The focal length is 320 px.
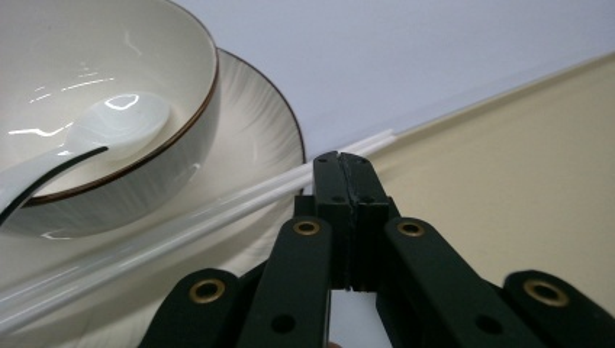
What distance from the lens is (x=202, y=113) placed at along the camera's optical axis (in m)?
0.110

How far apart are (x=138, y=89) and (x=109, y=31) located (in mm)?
32

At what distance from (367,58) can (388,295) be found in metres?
0.229

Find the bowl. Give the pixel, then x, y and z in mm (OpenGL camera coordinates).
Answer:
(109, 87), at (-110, 48, -175)

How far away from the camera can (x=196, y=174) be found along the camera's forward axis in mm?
175

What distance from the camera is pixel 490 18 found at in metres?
0.341

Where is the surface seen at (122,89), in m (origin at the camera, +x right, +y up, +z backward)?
(-0.104, 0.048, -0.176)

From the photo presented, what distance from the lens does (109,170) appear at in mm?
166

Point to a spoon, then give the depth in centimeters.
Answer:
(109, 131), 17.2 centimeters

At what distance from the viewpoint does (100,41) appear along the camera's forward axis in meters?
0.157

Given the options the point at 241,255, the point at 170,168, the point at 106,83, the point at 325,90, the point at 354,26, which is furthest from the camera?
the point at 354,26

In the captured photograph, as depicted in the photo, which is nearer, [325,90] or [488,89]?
[325,90]

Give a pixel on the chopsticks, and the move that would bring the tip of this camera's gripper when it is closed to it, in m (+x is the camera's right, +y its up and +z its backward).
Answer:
(219, 210), offset (-0.055, -0.013, -0.050)

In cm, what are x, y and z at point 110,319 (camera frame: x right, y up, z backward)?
(-8.1, -6.1, -12.9)

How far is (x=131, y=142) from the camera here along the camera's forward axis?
0.171m

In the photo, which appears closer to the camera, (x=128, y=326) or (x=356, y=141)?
(x=128, y=326)

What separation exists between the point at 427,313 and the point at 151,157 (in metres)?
0.088

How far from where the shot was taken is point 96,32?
154 mm

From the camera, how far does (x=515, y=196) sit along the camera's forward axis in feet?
0.647

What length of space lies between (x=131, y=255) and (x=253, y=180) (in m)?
0.070
